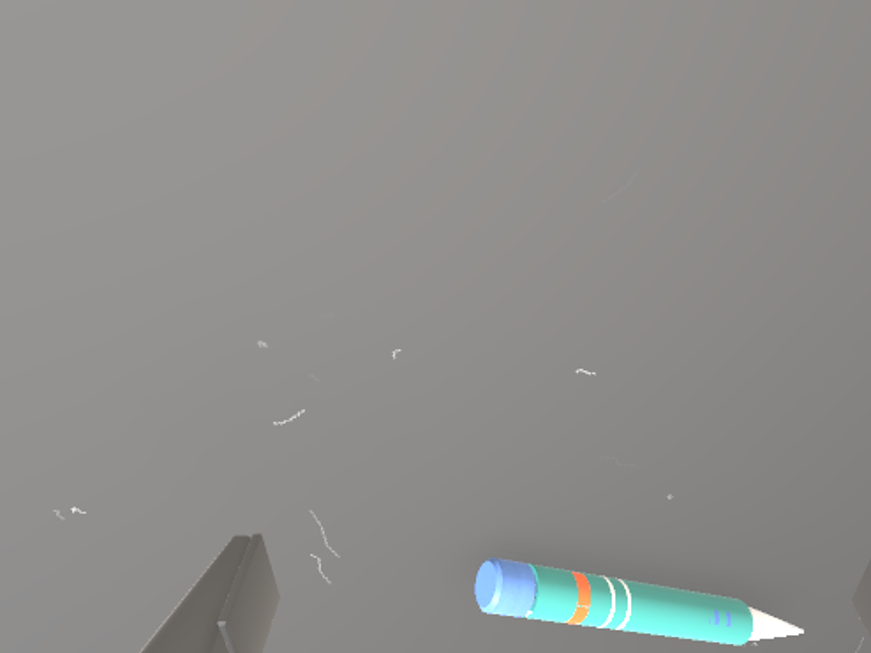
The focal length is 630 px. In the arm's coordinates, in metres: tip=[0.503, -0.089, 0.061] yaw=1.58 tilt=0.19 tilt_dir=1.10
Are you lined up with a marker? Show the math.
Marker: at (619, 604)
Going straight down, the gripper lands at: (516, 395)
Offset right in the image ≈ 0.025 m
Offset up in the image ≈ -0.068 m
Image right, in the arm's axes = (cos(yaw), sin(yaw)) = (cos(1.58), sin(1.58)) = (-0.009, 1.000)
Image up, in the arm's axes = (-sin(yaw), cos(yaw)) = (-1.000, -0.009)
Move = offset right × image right + offset up × image up = 0.025 × (-0.009, 1.000) + (-0.068) × (-1.000, -0.009) = (0.068, 0.026) m
New position = tip + move = (0.503, -0.089) + (0.068, 0.026) = (0.571, -0.063) m
Distance to move = √(0.068² + 0.026²) = 0.073 m
Lined up (within 0.02 m)? 0.073 ≥ 0.02, so no
